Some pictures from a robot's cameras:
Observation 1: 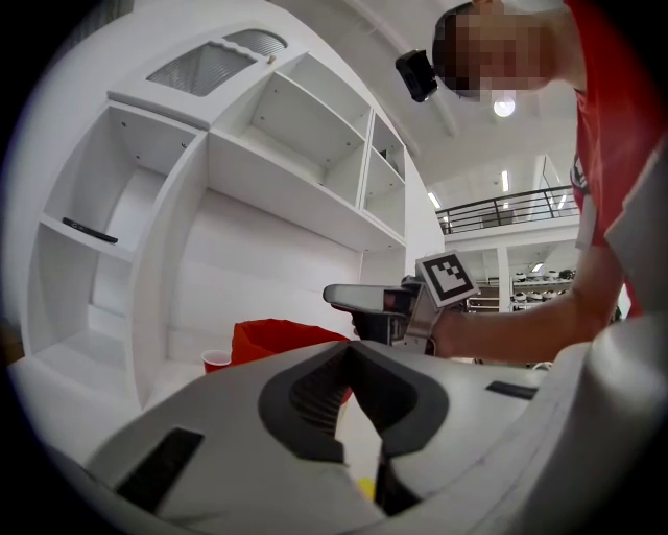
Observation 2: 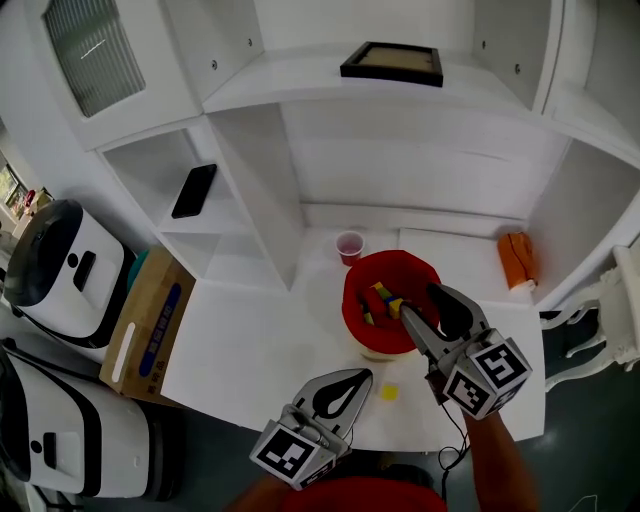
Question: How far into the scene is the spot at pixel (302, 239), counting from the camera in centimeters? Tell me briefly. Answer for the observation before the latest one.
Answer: Somewhere near 55 centimetres.

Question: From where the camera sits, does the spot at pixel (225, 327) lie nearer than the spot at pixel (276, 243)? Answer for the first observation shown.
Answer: Yep

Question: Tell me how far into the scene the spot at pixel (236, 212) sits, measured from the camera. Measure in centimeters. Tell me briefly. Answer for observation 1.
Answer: 40 centimetres from the camera.

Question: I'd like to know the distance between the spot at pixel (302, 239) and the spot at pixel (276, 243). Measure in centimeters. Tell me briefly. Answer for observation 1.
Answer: Just about 10 centimetres.

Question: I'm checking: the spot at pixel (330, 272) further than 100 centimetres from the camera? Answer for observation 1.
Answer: Nope

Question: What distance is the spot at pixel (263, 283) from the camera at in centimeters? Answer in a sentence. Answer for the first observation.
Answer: It's roughly 46 centimetres from the lens.

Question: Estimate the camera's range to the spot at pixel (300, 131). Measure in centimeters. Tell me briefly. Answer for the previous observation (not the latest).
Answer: About 44 centimetres from the camera.

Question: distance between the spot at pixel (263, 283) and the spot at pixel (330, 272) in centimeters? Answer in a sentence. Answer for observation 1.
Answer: I get 26 centimetres.

